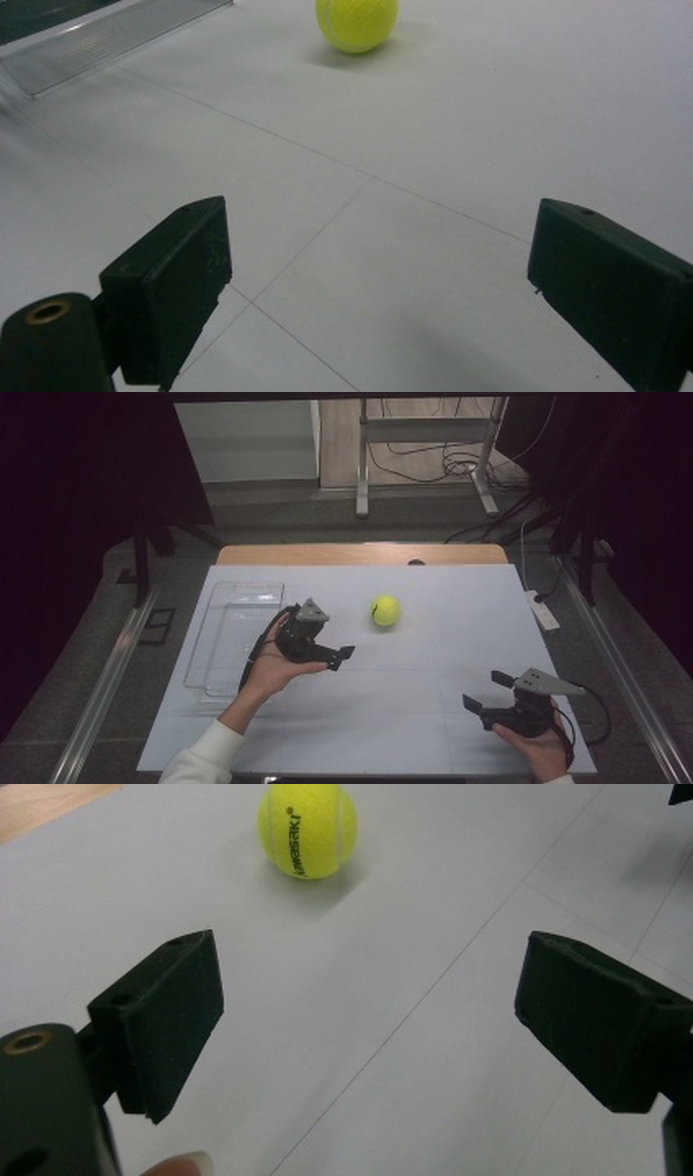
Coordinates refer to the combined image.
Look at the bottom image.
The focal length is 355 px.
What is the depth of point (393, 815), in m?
0.298
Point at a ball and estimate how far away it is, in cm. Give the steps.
Location: (306, 829)
Endpoints: (259, 832), (356, 832)
Size in pixels = 356 - 259 = 97 px
Physical size ≈ 6.2 cm
Depth = focal length * physical size / size in pixels = 355 * 6.2 / 97 = 22.7 cm
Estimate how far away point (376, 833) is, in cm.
28.6
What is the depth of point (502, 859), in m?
0.284
